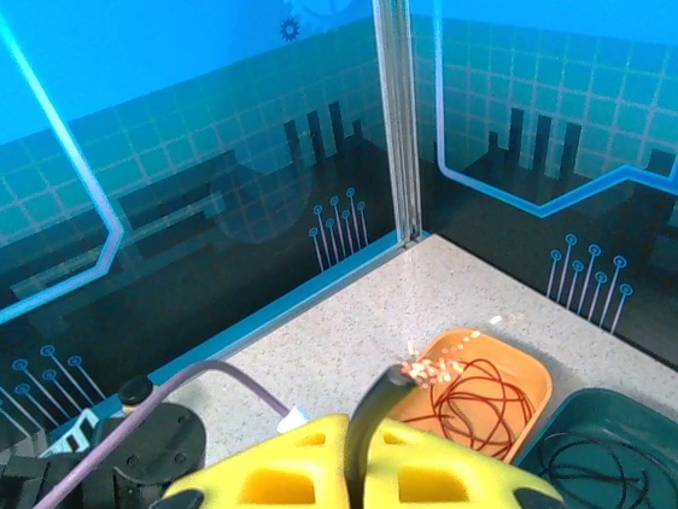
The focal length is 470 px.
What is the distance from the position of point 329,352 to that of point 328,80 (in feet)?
1.402

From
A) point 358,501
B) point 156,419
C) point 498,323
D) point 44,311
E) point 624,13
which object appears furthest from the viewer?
point 498,323

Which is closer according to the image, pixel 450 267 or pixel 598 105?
pixel 598 105

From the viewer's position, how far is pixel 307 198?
32.14 inches

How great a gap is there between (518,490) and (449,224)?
85.9 cm

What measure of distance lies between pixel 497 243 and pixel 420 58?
332mm

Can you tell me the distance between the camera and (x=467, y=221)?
85.0cm

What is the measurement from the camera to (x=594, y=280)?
2.215ft

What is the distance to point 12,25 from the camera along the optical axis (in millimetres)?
493

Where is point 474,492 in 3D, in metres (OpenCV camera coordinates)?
(0.018, 0.032, 0.063)

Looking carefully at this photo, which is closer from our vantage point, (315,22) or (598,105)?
(598,105)

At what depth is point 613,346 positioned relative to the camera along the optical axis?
0.668 metres

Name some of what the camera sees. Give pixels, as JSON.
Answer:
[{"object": "black cable", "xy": [378, 409]}, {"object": "red cable", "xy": [480, 397]}]

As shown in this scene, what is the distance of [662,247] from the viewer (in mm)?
570

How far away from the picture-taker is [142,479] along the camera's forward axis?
270 millimetres

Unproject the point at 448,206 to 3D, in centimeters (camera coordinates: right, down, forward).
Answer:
(20.3, -8.8, 87.6)

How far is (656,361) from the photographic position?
64.0 centimetres

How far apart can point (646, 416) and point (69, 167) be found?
0.741 m
